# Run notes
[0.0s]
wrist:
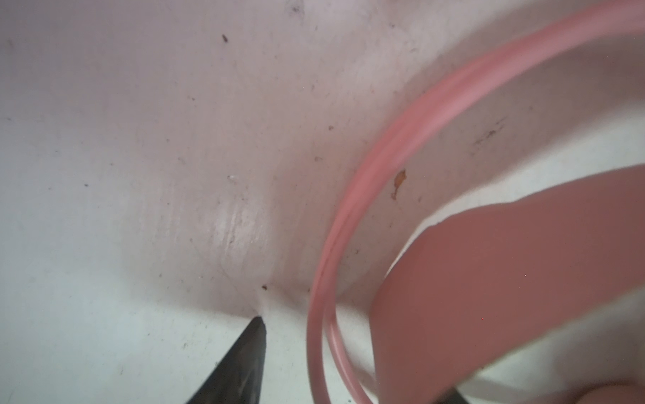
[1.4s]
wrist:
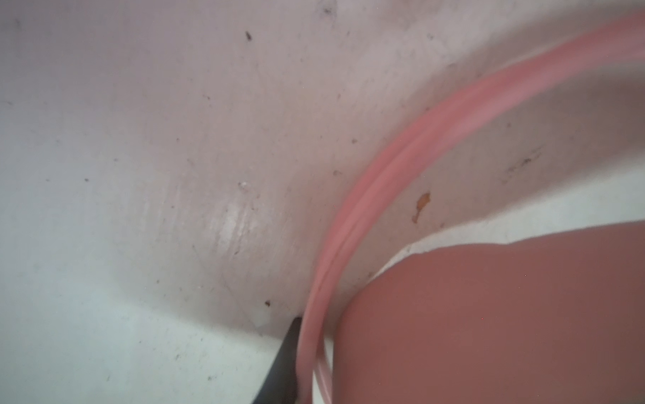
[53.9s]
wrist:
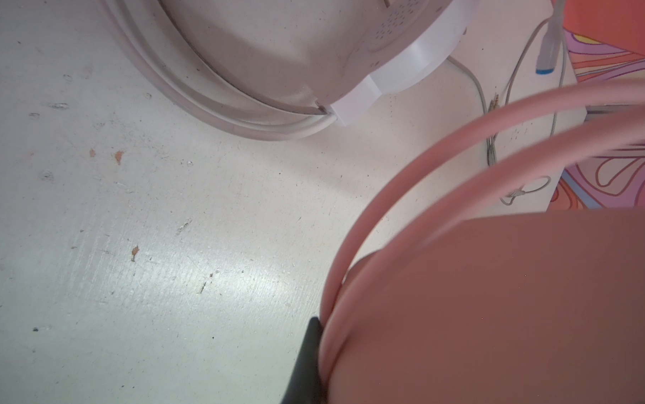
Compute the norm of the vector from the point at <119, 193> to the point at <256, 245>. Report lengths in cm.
10.4 centimeters
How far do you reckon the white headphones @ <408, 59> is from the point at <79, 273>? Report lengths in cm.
24.9 centimeters
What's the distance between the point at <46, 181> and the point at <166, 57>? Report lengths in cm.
9.8 centimeters
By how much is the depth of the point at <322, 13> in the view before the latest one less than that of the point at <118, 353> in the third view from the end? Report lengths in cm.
4.4 centimeters
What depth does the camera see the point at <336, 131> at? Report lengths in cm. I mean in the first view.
8.3 centimeters
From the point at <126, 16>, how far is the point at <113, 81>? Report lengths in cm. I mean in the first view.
1.9 centimeters
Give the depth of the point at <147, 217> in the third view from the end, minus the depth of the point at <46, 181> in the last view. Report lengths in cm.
-5.0 centimeters
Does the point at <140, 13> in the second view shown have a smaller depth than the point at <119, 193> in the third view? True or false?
True
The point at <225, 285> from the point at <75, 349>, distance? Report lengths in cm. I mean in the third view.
10.1 centimeters
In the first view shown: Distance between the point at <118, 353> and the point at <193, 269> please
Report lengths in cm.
5.6 centimeters
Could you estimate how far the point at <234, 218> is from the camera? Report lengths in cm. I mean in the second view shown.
8.5 centimeters
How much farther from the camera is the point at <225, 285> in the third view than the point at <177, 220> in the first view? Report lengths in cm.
12.3 centimeters
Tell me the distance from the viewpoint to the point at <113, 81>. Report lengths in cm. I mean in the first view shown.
7.8 centimeters
